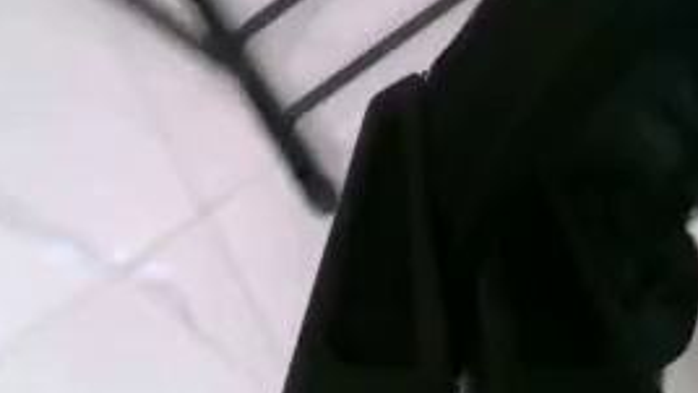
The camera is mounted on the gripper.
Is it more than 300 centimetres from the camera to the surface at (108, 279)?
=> No.
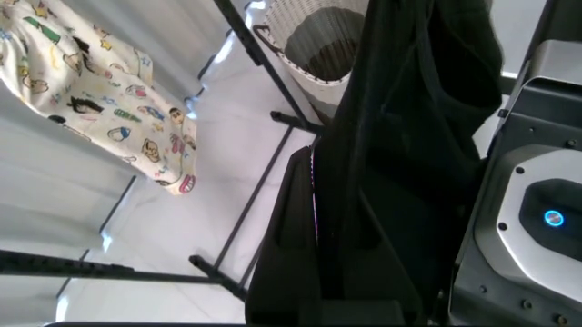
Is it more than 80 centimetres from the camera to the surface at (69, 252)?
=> Yes.
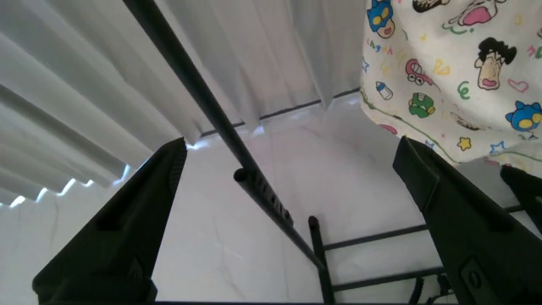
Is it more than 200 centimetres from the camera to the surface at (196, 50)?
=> No.
